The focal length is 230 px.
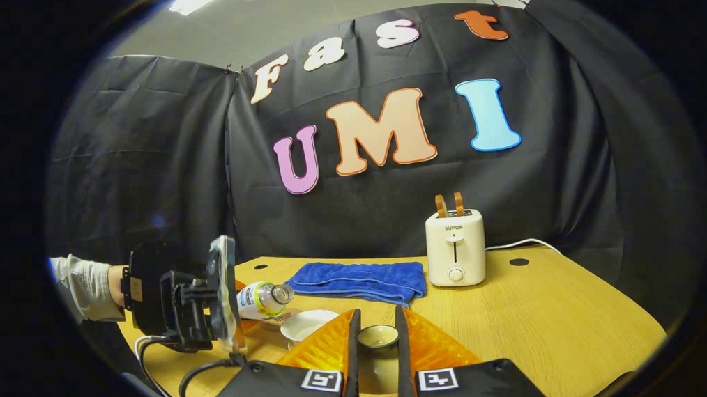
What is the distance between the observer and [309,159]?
0.950m

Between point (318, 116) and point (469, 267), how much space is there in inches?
35.01

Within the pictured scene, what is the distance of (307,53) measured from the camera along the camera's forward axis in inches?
41.00

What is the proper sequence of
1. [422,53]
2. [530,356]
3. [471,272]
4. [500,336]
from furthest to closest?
[422,53] > [471,272] > [500,336] > [530,356]

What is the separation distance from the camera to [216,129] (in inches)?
46.86

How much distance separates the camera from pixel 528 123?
509 millimetres

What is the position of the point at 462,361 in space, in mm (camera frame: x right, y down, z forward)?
(43, 77, 60)

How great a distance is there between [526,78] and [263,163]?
4.141 ft

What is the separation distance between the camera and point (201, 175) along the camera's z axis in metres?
1.060

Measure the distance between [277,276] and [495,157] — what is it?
0.839m

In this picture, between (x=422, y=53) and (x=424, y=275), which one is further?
(x=422, y=53)

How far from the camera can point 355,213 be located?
86.0 centimetres

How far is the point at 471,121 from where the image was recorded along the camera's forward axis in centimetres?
63.8

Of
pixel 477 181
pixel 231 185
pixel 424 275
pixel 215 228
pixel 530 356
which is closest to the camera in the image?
pixel 530 356

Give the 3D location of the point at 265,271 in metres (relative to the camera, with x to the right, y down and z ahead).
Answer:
(-0.335, 0.297, 0.739)

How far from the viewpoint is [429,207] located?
734 mm

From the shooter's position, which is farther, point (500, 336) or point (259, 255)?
point (259, 255)

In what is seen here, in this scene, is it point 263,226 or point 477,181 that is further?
point 263,226

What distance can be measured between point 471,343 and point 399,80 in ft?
3.137

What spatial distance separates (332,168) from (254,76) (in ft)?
3.767

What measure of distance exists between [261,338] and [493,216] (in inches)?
27.77

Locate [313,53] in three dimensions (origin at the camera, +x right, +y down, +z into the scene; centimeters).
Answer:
(-26.3, -95.8, 102.0)

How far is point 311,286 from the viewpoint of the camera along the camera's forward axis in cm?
50.0
